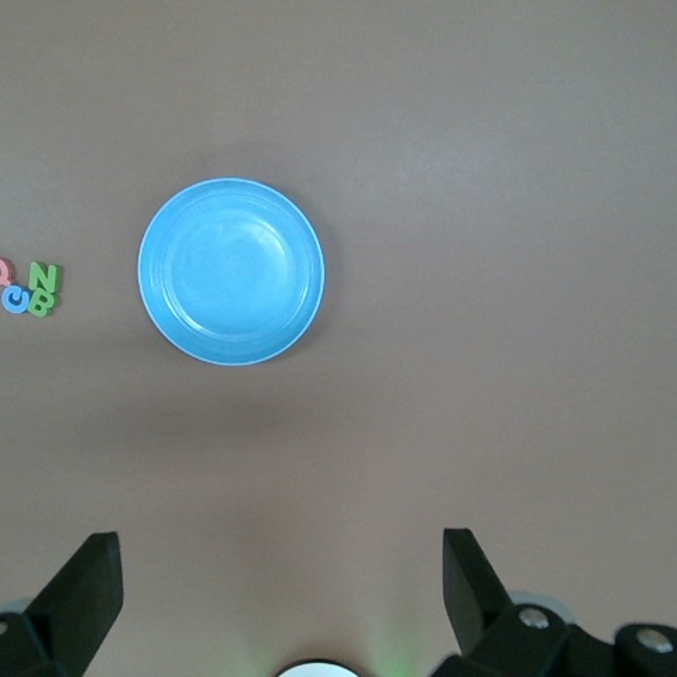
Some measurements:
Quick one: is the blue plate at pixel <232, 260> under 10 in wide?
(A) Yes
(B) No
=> (A) Yes
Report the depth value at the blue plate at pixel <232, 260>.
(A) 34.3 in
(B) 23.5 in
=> (B) 23.5 in
